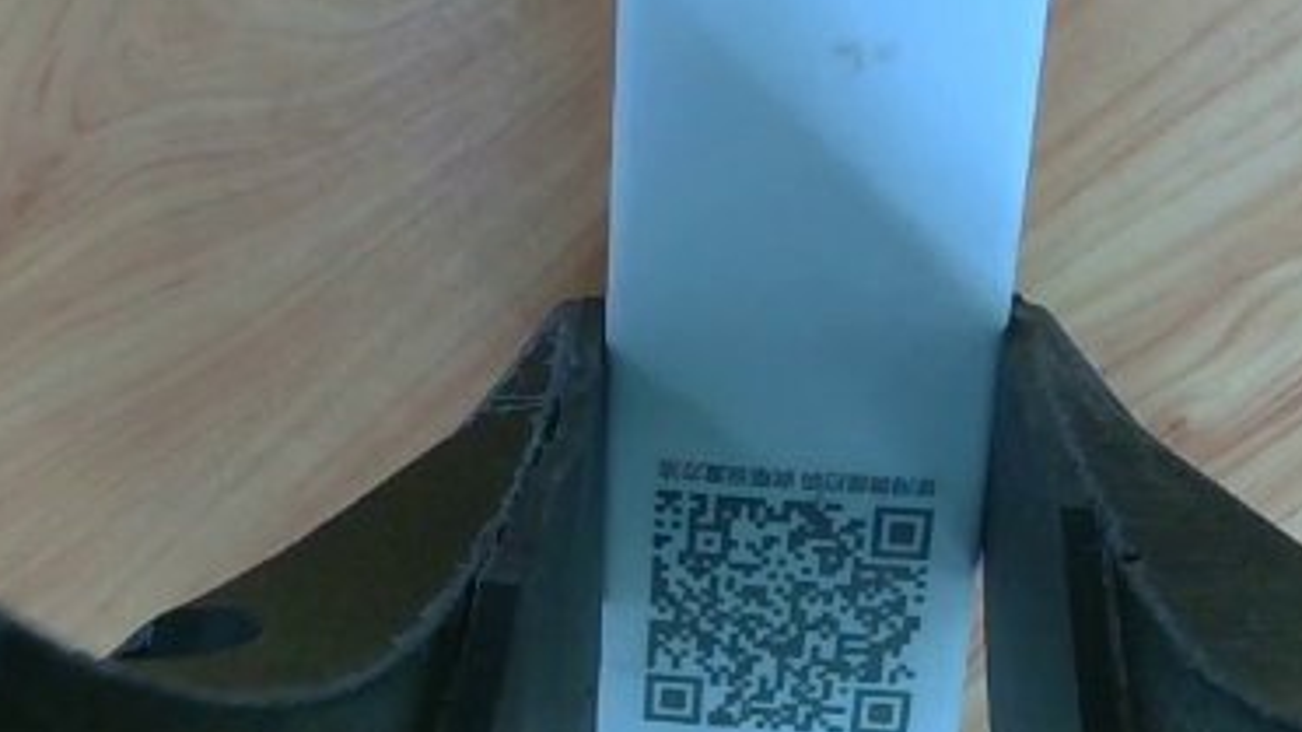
### What width must the gripper clear to close on the QR label at pixel (789, 576)?
1.0 in

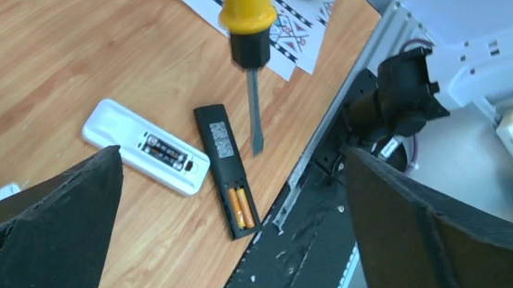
### What width must the gripper clear to close on the white remote at pixel (154, 151)?
1.8 in

